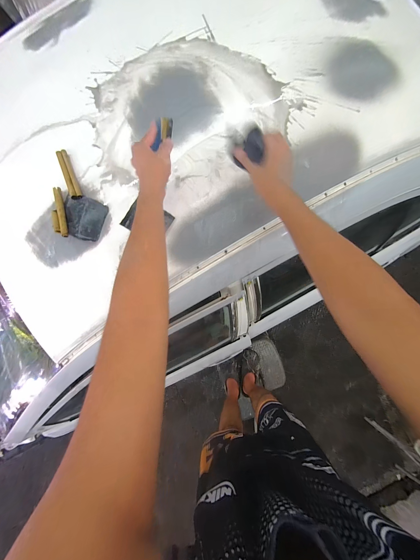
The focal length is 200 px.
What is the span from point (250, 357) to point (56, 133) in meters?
1.293

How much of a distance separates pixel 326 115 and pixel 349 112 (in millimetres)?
54

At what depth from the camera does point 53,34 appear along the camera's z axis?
582 millimetres

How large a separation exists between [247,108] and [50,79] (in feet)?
1.875

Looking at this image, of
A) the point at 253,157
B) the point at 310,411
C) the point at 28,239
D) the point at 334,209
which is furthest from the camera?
the point at 310,411

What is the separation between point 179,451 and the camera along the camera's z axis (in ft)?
5.510

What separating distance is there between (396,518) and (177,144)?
2556mm

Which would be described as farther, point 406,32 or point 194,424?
point 194,424

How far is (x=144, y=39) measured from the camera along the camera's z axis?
21.16 inches

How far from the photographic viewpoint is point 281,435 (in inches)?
23.51

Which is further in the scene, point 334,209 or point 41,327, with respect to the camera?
point 41,327

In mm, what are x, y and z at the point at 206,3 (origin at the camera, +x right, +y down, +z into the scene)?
(-9, -739, 529)

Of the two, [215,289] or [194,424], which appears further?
[194,424]

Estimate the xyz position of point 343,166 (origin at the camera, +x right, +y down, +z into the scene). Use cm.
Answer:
(33.5, -28.5, 49.8)

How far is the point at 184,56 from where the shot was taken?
52.4cm

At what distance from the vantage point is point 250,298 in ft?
2.043

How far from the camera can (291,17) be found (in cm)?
51.2

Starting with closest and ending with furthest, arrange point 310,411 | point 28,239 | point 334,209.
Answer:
point 334,209, point 28,239, point 310,411

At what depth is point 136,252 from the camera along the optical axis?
0.956ft

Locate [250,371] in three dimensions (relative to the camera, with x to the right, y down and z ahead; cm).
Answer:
(24.1, 54.1, 117.0)

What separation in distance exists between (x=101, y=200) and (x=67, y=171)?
0.404ft

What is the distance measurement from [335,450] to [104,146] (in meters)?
2.345

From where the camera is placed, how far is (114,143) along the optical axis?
0.527 metres
